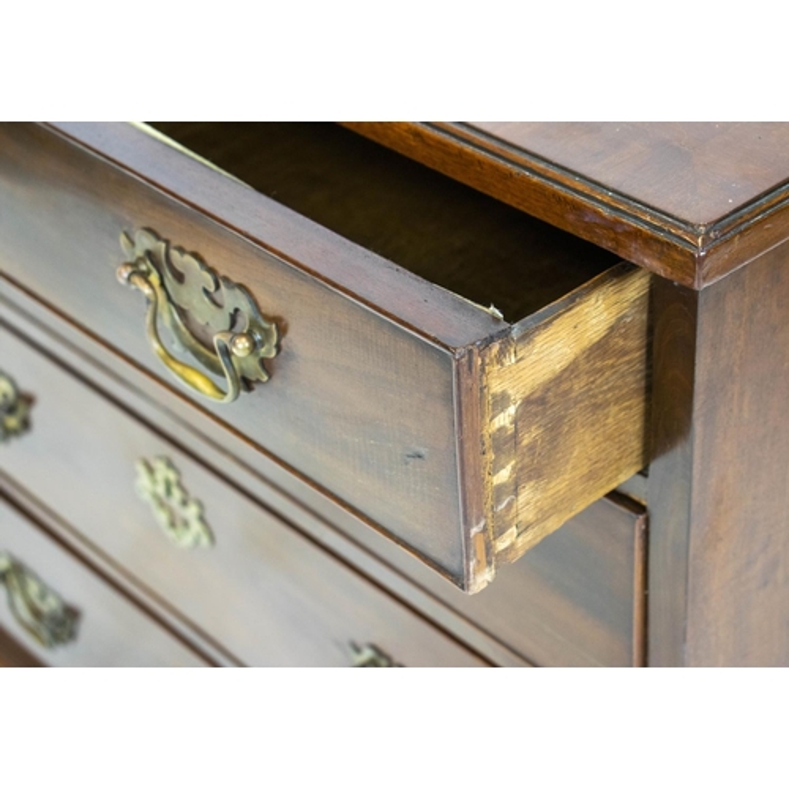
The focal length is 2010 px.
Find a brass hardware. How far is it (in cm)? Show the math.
Location: (201, 311)
Endpoints: (125, 234), (258, 381)
Size in pixels = sqrt((258 - 125)^2 + (381 - 234)^2) = 198 px
True size ≈ 9.7 cm
Distance = focal length * true size / size in pixels = 2010 * 9.7 / 198 = 98.5 cm
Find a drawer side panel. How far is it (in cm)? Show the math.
Location: (567, 409)
Endpoints: (507, 560), (624, 264)
Size in pixels = sqrt((624 - 507)^2 + (560 - 264)^2) = 318 px
True size ≈ 14.6 cm
Distance = focal length * true size / size in pixels = 2010 * 14.6 / 318 = 92.3 cm
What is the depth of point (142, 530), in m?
1.41
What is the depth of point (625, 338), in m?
0.93
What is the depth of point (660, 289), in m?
0.92
